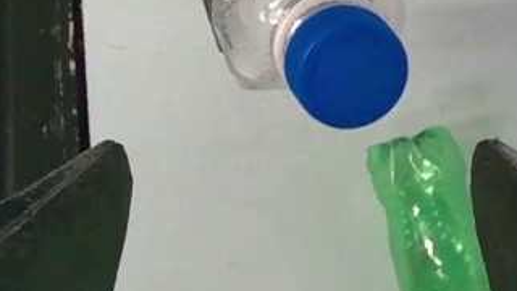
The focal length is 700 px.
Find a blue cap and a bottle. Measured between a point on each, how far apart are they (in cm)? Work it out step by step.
Blue cap: at (344, 50), depth ≈ 16.7 cm
Bottle: at (307, 4), depth ≈ 18.0 cm
Offset across the image ≈ 1.5 cm
Depth offset = 18.0 - 16.7 = 1.3 cm
Total distance = sqrt(offset across the image^2 + depth offset^2) = sqrt(1.5^2 + 1.3^2) = 2.0 cm
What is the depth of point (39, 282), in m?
0.099
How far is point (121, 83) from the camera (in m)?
0.464
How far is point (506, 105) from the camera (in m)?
0.508
